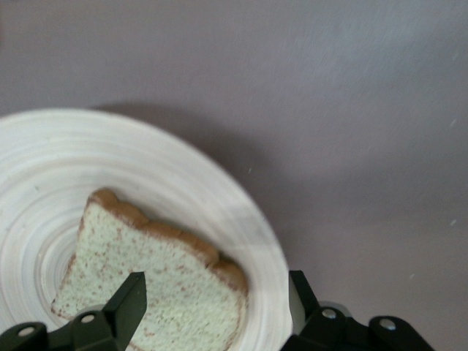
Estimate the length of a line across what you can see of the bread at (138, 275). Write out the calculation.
Physical span: about 13.2 cm
Opposite edges: (76, 249), (243, 321)
Span in the image = sqrt((243 - 76)^2 + (321 - 249)^2) = 182 px
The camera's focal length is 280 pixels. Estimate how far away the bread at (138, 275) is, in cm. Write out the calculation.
Depth = focal length * physical span / span in the image = 280 * 13.2 / 182 = 20.3 cm
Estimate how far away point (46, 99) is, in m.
0.21
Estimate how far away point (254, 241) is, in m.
0.19
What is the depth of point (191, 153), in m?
0.18
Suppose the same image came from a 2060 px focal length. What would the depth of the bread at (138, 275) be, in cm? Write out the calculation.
Depth = focal length * physical span / span in the image = 2060 * 13.2 / 182 = 149.4 cm
